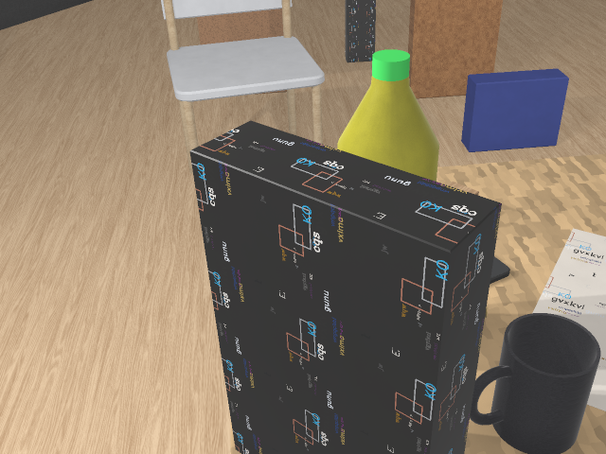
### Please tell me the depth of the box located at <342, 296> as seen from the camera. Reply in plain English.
Somewhere near 15.2 inches.

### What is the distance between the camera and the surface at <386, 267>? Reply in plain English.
Looks like 13.8 inches.

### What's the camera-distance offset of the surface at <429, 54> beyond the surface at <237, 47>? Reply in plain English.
Just about 25.4 inches.

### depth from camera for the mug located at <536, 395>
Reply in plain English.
Looks like 20.8 inches.

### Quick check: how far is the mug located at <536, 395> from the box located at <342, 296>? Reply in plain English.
It comes to 9.4 inches.

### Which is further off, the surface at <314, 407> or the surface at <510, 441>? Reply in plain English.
The surface at <510, 441>, it's more distant.

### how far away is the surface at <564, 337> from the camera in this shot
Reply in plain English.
The depth is 22.6 inches.

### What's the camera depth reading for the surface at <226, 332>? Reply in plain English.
The camera is 19.5 inches from the surface at <226, 332>.

